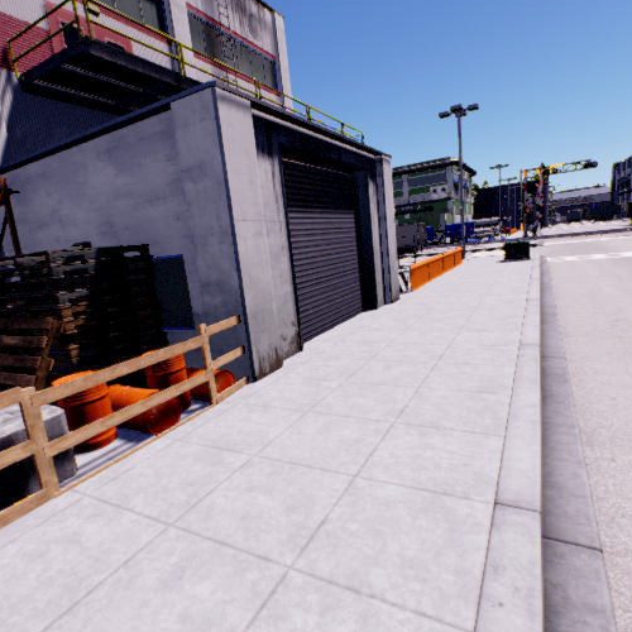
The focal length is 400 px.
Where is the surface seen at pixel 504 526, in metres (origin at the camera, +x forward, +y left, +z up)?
(3.10, -1.44, -1.61)

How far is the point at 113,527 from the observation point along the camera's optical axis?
11.6ft

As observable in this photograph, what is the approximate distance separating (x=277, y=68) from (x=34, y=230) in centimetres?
1812

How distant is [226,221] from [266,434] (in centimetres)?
358

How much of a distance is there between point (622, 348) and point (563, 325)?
6.97ft

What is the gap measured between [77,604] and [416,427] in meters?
3.65

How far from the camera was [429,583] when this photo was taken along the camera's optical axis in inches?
106

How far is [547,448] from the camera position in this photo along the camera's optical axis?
14.9 ft

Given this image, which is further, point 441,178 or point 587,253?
point 441,178

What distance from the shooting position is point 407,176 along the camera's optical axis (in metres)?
77.9

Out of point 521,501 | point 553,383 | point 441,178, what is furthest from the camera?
point 441,178

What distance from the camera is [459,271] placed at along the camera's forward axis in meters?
22.5

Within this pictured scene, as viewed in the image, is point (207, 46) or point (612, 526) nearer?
point (612, 526)

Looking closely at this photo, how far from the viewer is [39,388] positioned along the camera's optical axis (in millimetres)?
5857

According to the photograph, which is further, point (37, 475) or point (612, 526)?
point (37, 475)

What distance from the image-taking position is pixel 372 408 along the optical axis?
5.55 m

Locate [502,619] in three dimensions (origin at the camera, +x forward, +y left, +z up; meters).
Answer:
(2.36, -1.09, -1.78)

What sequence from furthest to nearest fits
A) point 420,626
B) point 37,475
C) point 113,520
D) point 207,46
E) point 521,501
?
point 207,46
point 37,475
point 113,520
point 521,501
point 420,626

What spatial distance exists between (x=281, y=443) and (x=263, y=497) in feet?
3.49

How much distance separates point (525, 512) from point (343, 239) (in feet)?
30.7

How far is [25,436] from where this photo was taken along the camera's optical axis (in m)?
4.09

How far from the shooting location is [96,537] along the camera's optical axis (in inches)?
135

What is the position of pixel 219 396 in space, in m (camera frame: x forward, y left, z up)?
(6.34, 1.54, -1.28)
